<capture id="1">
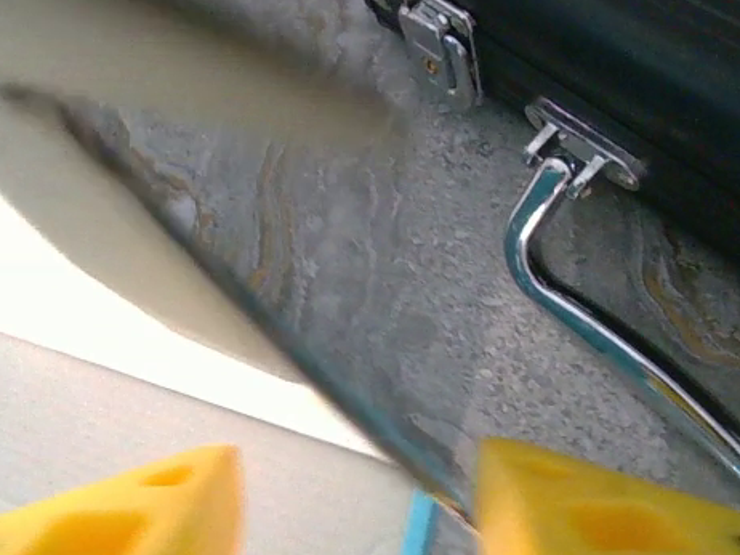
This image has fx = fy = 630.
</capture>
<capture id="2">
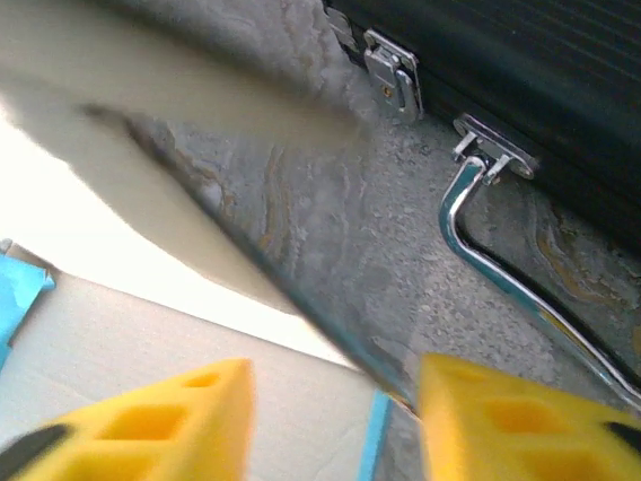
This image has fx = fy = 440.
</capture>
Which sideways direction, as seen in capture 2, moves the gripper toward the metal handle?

right

